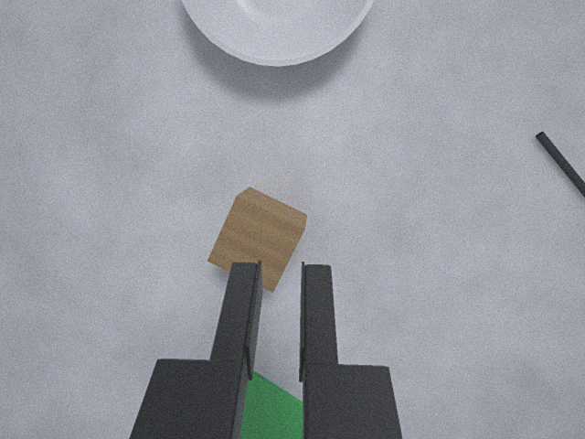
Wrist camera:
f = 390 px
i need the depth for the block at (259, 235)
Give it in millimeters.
219 mm

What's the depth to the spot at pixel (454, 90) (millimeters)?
237 mm

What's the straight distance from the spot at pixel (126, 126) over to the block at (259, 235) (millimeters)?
117 mm

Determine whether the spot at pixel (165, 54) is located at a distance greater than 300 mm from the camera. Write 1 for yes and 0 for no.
0

